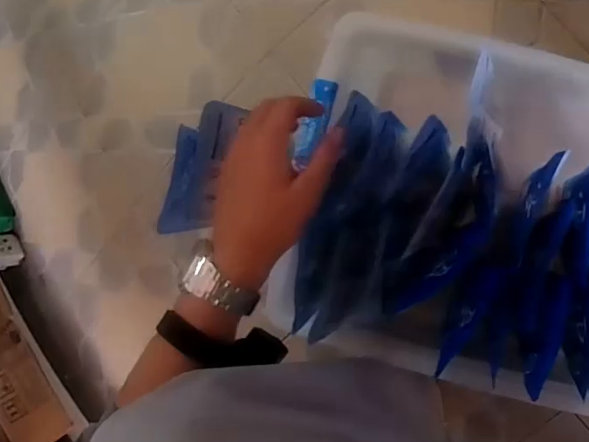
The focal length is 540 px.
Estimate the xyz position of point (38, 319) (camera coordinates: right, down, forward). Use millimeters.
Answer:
(-474, 158, 879)

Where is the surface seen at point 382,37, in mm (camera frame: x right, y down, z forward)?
(82, -189, 529)

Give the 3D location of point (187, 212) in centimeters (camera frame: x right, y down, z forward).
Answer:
(-10.9, -0.9, 53.9)

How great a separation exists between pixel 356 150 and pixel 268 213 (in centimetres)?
14.1

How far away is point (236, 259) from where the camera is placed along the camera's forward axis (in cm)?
38.7

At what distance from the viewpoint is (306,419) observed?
0.327 meters

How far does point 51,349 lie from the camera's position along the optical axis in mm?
871

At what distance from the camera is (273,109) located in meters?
0.406

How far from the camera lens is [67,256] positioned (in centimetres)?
84.5

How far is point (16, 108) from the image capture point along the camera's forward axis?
0.896 m

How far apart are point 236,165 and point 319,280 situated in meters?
0.158

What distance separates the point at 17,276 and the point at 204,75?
0.494m

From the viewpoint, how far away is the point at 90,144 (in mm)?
820

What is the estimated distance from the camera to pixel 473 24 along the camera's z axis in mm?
602

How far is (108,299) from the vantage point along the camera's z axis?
0.809 m
